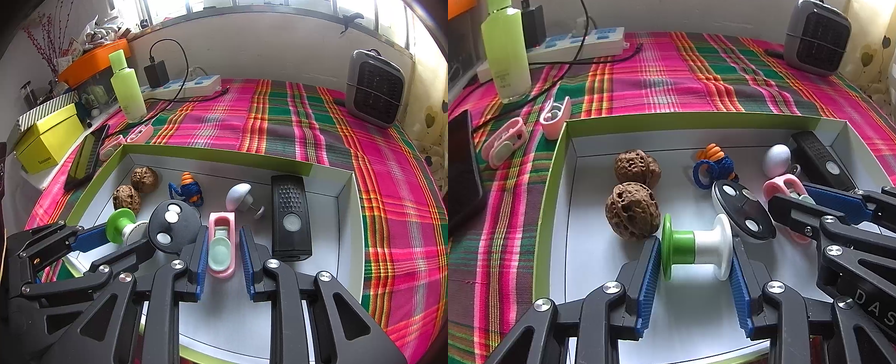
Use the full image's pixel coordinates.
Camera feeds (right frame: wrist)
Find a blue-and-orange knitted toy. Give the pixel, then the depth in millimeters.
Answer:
(715, 164), 150 millimeters

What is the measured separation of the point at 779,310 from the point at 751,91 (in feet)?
0.793

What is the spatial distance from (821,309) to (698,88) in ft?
0.752

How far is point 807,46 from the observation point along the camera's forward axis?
0.954 feet

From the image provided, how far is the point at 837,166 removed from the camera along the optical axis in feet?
0.496

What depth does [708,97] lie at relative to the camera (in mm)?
233

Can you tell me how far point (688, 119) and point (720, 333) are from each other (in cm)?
13.5

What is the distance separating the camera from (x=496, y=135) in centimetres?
16.3

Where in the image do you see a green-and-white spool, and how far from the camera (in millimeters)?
(696, 248), 104 millimeters

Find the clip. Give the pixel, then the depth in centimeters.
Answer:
(784,186), 13.7 centimeters

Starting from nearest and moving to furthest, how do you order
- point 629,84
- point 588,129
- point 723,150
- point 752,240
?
point 752,240 < point 588,129 < point 723,150 < point 629,84

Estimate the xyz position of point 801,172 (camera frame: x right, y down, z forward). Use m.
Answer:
(0.106, -0.008, 0.172)

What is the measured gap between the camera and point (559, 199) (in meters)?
0.127

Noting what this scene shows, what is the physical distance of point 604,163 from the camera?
16.7 cm

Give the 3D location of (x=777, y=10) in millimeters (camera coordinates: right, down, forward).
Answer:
(249, -428, 423)

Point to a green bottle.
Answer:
(505,48)

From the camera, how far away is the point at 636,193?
0.392ft

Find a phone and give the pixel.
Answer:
[452,175]

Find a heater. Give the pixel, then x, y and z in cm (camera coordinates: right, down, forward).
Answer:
[817,35], at (23.0, -24.0, 27.4)

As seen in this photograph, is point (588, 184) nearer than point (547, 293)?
No

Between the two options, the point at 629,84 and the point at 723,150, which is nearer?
the point at 723,150

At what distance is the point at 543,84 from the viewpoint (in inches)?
9.91

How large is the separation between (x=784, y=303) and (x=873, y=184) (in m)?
0.164
